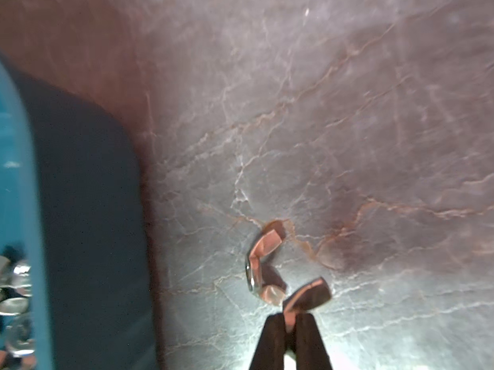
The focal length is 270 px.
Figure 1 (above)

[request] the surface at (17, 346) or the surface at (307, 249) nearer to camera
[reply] surface at (307, 249)
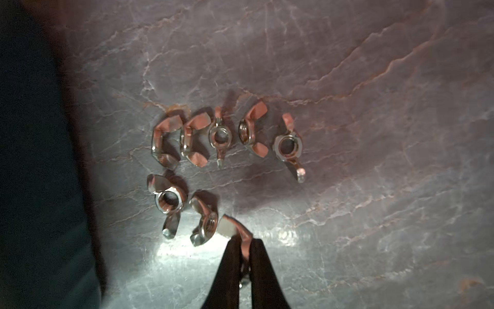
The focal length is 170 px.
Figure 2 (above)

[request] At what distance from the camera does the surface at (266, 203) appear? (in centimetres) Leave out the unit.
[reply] 12.4
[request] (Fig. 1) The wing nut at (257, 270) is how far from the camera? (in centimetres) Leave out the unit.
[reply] 13.0
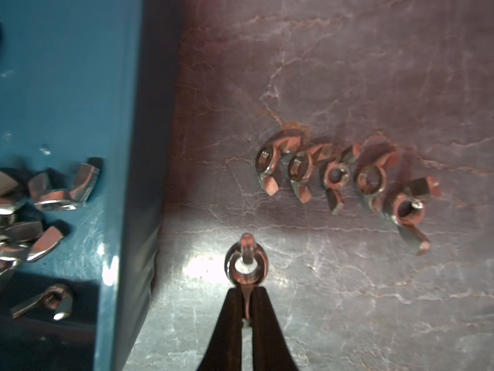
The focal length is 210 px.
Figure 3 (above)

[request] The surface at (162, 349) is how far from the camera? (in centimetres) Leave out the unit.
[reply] 14.5
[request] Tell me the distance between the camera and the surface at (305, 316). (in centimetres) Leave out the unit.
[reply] 13.8
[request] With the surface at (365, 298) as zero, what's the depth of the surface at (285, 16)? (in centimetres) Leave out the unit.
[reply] -3.1
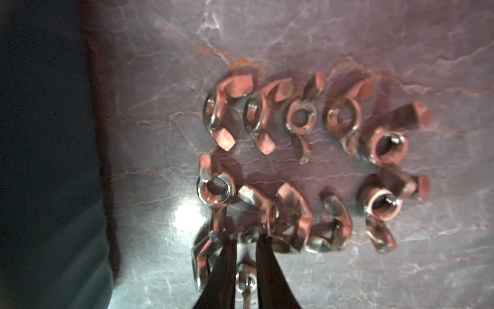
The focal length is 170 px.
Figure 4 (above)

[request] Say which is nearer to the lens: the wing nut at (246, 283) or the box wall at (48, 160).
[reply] box wall
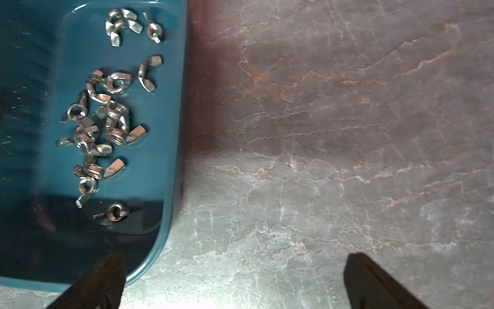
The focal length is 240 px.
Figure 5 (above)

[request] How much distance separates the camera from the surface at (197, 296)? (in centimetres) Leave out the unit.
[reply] 21.3
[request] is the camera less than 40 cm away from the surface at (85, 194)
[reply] Yep.
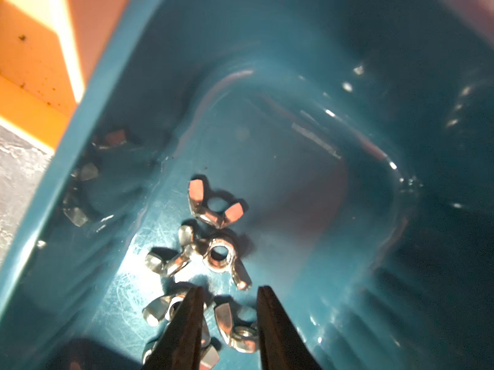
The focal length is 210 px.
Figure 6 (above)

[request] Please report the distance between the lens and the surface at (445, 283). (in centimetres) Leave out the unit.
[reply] 10.9
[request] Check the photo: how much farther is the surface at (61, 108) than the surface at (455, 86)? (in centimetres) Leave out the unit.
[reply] 2.4
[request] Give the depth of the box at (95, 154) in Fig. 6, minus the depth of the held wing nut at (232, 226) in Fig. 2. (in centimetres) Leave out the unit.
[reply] -6.8
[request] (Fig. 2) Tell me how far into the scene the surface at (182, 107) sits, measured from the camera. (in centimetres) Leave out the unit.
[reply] 11.5
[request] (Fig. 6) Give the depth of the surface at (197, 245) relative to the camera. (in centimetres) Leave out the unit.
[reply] 11.7
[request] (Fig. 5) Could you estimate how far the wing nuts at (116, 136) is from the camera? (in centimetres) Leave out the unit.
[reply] 21.0
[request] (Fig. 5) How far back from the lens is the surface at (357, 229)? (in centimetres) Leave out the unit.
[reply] 21.5
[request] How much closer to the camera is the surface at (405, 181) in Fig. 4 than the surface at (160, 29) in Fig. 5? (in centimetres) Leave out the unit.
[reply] 14.8
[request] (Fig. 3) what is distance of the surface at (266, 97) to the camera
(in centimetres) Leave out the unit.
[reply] 11.3
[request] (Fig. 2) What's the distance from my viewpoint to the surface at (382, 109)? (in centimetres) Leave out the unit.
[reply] 11.8
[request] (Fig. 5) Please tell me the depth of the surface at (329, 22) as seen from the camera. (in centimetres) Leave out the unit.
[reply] 22.4
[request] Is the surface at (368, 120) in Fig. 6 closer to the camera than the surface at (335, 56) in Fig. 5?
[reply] Yep.
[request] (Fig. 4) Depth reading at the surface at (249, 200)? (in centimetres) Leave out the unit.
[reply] 9.0
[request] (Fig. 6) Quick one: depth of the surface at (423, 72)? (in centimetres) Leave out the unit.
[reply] 7.5
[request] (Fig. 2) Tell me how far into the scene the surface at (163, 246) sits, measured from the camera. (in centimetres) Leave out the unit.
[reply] 12.7
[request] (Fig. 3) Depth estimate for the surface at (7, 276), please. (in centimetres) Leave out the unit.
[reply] 12.8
